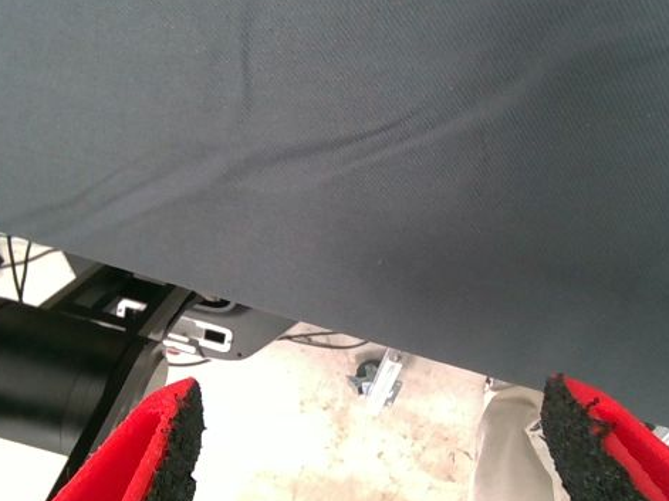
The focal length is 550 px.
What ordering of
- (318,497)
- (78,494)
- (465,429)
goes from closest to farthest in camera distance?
(78,494) < (465,429) < (318,497)

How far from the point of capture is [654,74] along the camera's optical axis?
0.507 feet

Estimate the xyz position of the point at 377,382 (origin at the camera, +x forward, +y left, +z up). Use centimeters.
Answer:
(137.3, -10.7, -33.3)

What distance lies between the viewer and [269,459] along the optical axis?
6.215ft

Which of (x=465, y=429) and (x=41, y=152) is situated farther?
(x=465, y=429)

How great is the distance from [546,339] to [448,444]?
5.407 feet

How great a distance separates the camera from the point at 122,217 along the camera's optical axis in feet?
0.659

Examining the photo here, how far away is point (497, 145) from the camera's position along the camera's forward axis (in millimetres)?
171

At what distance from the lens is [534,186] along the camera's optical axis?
0.177m

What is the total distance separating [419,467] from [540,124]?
1825mm

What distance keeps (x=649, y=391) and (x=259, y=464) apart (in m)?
1.885

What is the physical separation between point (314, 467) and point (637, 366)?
182.9cm

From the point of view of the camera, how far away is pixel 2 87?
179 millimetres

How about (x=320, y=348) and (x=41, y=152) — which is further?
(x=320, y=348)

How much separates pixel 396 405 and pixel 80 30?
5.249ft

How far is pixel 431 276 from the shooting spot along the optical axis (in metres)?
0.200

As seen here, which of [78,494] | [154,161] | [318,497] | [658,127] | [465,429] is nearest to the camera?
[78,494]

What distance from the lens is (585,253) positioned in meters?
0.188

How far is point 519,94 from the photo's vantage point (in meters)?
0.162

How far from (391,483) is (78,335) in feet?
5.330

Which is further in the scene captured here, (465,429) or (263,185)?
(465,429)

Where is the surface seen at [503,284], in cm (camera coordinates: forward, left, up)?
(19.8, -6.1, -1.2)

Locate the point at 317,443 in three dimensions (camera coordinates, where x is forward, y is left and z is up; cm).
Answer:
(180.5, 5.7, -64.4)
